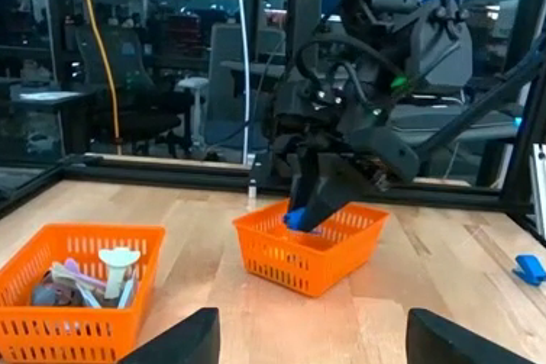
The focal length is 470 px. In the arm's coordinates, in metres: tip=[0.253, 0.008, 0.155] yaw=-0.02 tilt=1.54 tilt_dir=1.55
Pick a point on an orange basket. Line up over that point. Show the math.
Orange basket: pixel (42, 335)
Where the gripper would land: below the image
Error right in the image ≈ -0.161 m
Error up in the image ≈ 0.187 m
Image right, in the arm's axes = (cos(yaw), sin(yaw)) = (cos(-0.02), sin(-0.02)) = (1.000, -0.020)
Image up, in the arm's axes = (-sin(yaw), cos(yaw)) = (0.020, 1.000)
Move = error right × image right + error up × image up = -0.161 × (1.000, -0.020) + 0.187 × (0.020, 1.000) = (-0.157, 0.190) m
New position = tip + move = (0.253, 0.008) + (-0.157, 0.190) = (0.096, 0.198) m
Length of the move = √((-0.157)² + 0.190²) = 0.246 m
Lined up already (within 0.02 m)? 0.246 ≥ 0.02, so no
